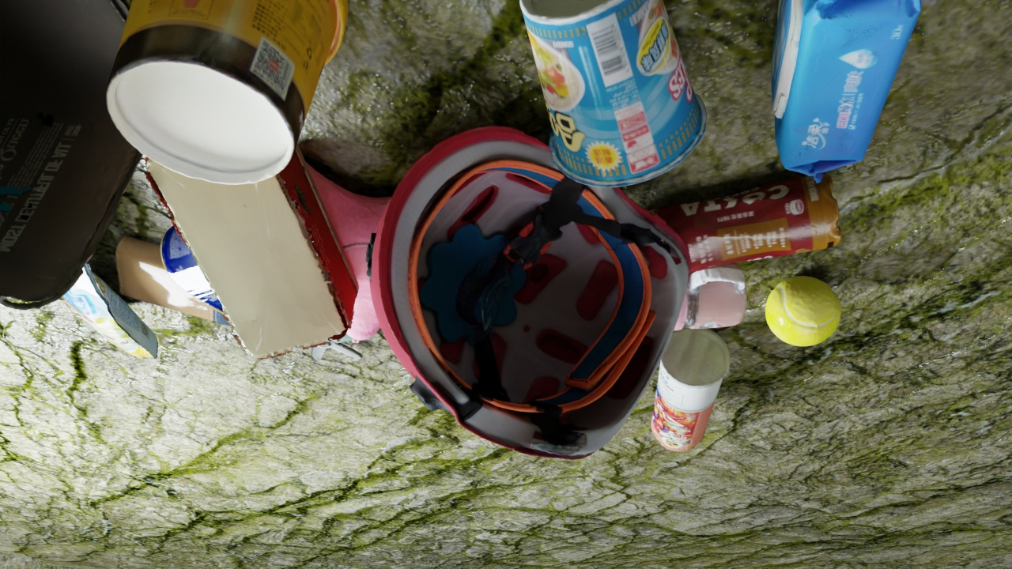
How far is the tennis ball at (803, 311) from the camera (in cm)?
67.2
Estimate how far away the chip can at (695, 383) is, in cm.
84.3
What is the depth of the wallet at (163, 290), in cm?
69.5
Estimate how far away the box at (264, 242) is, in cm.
50.7
